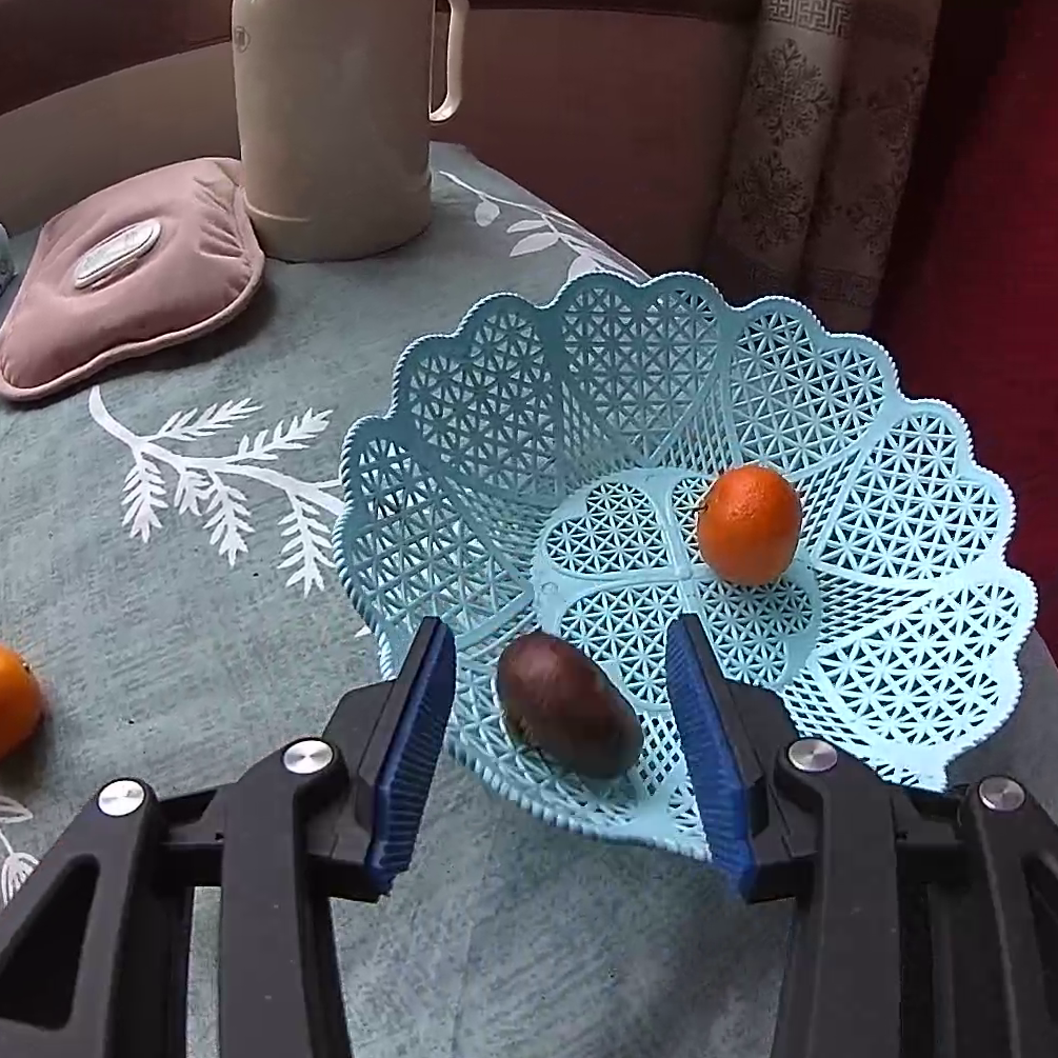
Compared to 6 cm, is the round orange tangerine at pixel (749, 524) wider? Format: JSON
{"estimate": false}

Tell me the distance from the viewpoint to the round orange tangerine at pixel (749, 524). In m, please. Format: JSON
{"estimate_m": 0.195}

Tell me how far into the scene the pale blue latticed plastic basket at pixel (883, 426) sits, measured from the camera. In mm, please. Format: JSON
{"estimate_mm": 235}

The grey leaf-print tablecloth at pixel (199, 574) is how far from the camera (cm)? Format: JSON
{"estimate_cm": 20.3}

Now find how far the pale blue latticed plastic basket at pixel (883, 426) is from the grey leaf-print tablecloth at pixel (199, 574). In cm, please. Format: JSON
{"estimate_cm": 26.4}

